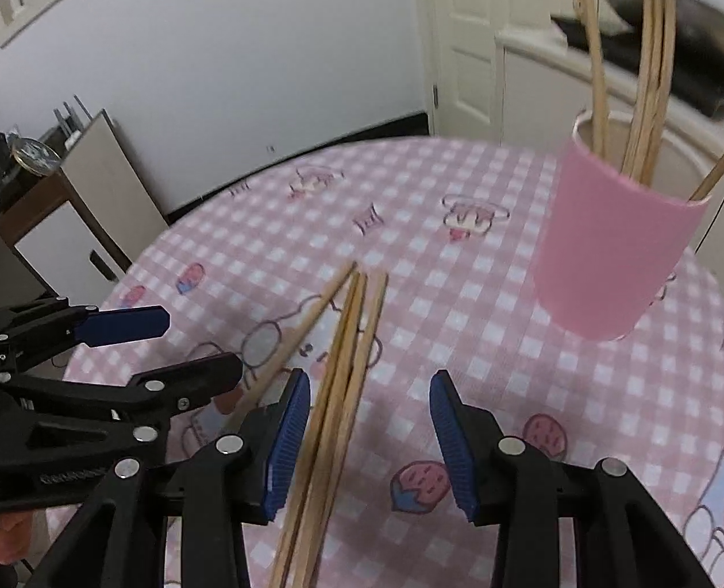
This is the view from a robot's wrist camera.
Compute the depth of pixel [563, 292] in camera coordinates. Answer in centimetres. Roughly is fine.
18 centimetres
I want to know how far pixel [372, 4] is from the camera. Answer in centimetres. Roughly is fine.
114 centimetres
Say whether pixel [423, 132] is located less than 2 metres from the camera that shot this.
yes
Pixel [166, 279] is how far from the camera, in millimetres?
276 millimetres
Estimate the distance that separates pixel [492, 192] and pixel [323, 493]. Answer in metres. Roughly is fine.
0.25 metres
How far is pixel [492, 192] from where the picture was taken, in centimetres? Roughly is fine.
27 centimetres
